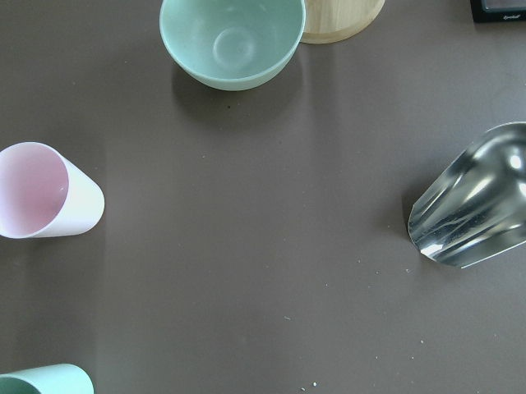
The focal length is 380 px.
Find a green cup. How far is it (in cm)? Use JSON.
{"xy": [62, 377], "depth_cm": 31.2}
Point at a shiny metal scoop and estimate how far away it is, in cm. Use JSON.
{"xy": [468, 217], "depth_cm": 33.7}
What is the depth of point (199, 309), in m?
0.353
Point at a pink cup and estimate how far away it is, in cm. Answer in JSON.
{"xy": [50, 199], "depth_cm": 37.3}
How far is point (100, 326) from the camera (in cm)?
35.4
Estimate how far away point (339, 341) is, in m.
0.342
